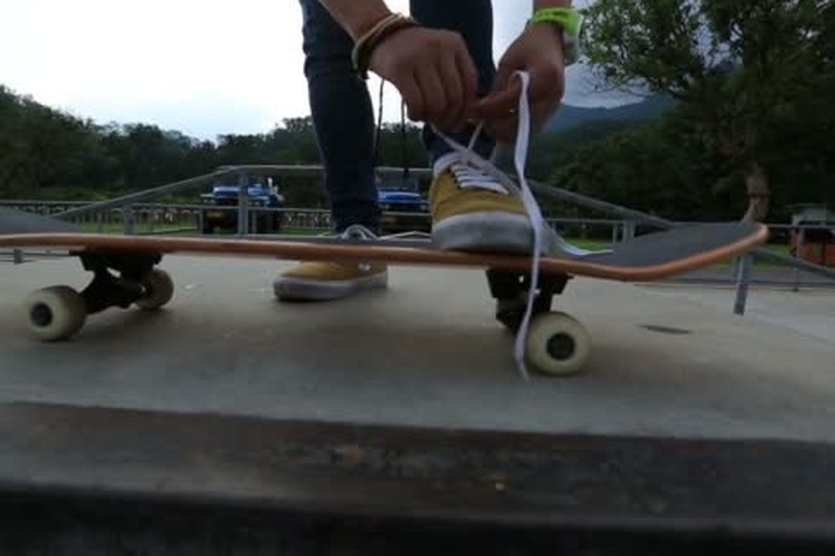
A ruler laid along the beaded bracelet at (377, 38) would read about 5.8 cm.
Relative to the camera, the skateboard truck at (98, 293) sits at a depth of 73.4 cm.
